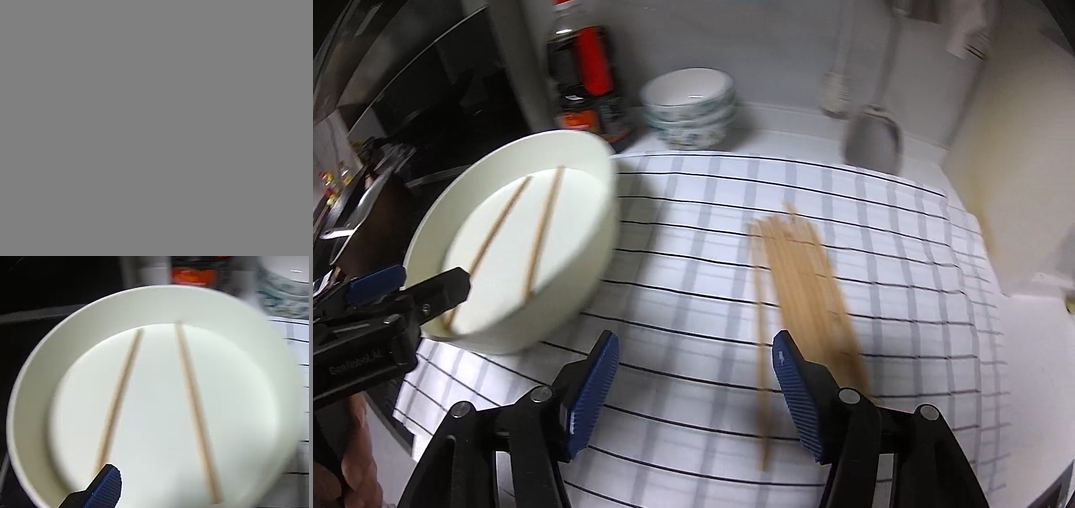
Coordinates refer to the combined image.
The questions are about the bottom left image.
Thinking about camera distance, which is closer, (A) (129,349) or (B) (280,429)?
(B) (280,429)

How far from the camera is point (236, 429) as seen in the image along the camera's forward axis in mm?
240

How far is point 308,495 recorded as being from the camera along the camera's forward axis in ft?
0.667

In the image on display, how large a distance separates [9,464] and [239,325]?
338mm

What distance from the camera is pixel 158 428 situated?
25.4 cm

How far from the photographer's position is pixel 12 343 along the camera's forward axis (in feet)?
1.433

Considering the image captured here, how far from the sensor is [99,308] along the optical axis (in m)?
0.317

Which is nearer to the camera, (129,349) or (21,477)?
(21,477)

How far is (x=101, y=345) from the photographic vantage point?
1.115 ft

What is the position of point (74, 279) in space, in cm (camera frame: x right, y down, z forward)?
(-14.7, -17.4, 40.3)

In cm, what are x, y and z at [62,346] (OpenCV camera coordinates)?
(-11.8, -4.4, 30.5)

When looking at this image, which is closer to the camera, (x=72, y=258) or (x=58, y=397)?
(x=58, y=397)

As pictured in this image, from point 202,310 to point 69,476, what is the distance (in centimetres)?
24.8

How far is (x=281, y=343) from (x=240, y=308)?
6.9 cm

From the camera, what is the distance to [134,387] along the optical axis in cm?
29.0

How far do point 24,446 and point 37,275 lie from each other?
324mm

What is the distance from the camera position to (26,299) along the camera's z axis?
45.2 centimetres
